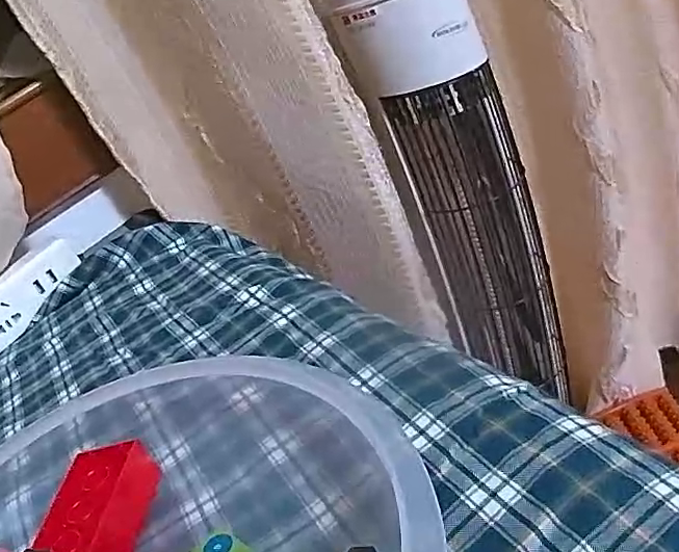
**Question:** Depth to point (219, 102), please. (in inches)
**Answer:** about 20.6in

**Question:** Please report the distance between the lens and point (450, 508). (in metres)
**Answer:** about 0.173m

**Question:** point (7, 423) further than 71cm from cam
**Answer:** no

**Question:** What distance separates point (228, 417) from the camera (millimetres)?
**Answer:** about 250mm

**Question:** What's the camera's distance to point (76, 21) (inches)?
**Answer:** about 19.5in

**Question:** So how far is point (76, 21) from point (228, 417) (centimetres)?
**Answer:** about 41.5cm

